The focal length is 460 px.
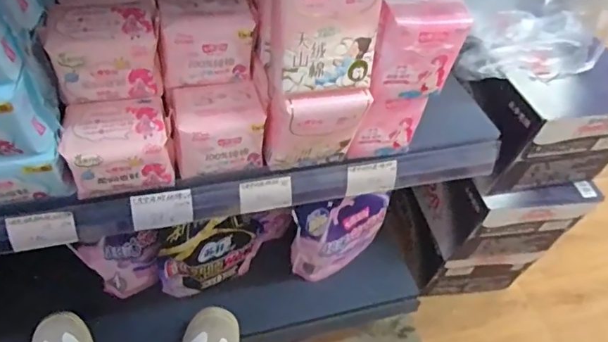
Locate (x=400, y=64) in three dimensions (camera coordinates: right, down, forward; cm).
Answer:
(9.7, -10.9, 48.6)

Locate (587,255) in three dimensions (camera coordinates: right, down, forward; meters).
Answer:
(0.697, 0.208, 1.249)

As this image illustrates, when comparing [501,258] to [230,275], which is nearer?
[230,275]

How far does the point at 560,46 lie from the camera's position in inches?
30.35

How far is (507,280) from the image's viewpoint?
3.622 feet

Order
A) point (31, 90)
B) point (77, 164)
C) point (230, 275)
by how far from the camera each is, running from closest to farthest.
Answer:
point (31, 90)
point (77, 164)
point (230, 275)

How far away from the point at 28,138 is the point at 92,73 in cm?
8.8

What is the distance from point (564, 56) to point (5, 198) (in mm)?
810

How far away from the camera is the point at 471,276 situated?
106.3 cm

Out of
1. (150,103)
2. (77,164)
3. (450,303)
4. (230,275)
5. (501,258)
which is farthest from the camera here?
(450,303)

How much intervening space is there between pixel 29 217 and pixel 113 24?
0.223 metres

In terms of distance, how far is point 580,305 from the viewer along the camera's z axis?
1.159 metres

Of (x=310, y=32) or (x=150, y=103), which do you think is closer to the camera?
(x=310, y=32)

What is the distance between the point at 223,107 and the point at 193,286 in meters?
0.441

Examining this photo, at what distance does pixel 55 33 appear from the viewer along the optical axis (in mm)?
418

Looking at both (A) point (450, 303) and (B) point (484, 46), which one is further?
(A) point (450, 303)

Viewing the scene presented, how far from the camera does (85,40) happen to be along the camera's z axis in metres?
0.421

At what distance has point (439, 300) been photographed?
1.119 meters

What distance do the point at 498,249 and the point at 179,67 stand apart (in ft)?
2.458

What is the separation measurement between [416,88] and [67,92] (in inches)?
14.45

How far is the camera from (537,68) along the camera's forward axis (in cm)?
78.4

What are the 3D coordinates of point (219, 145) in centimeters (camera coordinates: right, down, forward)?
(-9.5, -2.8, 50.5)

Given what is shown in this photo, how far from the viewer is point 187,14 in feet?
1.524
